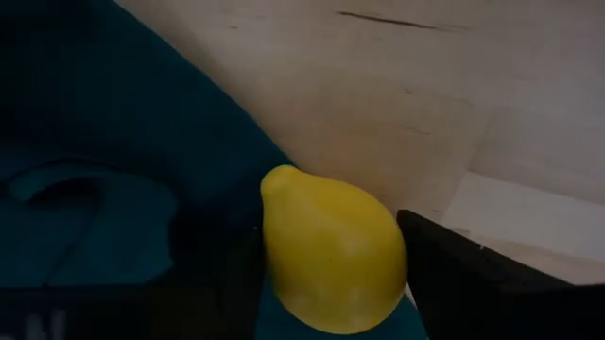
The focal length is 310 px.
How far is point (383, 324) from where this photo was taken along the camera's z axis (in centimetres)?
13.0

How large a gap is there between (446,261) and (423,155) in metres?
0.04

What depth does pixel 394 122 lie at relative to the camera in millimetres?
97

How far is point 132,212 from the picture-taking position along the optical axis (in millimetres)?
102

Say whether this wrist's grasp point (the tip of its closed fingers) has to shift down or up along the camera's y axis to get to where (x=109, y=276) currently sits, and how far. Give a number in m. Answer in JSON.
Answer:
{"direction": "down", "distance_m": 0.020}

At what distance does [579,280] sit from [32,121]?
0.20m

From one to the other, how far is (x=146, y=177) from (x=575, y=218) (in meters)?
0.15

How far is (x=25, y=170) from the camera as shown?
93mm

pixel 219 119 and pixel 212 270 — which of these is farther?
pixel 219 119

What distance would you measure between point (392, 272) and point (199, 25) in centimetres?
9.0

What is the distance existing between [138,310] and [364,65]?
8.1 centimetres

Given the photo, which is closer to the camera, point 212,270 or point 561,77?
point 212,270

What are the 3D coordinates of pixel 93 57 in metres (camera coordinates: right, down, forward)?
(-0.060, -0.033, 0.085)

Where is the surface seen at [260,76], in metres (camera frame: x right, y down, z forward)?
(-0.014, -0.030, 0.094)

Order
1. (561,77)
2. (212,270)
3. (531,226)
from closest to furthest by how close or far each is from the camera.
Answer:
(212,270)
(561,77)
(531,226)

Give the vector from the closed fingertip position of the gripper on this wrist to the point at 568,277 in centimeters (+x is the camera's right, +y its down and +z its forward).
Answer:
(9.3, 2.2, 0.8)

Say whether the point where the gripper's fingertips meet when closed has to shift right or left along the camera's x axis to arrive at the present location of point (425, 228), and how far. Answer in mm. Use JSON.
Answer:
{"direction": "right", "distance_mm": 25}

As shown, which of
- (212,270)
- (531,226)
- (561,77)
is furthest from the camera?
(531,226)

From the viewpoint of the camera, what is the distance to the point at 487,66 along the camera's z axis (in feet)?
0.28

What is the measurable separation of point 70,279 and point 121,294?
114 millimetres

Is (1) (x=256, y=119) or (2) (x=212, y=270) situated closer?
(2) (x=212, y=270)

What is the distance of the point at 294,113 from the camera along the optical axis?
99 millimetres

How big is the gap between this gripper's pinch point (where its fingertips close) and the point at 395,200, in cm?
2.4

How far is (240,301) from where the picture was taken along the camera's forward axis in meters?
0.07

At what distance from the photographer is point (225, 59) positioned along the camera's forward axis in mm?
93

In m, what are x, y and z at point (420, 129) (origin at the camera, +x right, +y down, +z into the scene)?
(0.037, -0.014, 0.097)

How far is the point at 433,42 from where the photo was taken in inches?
3.35
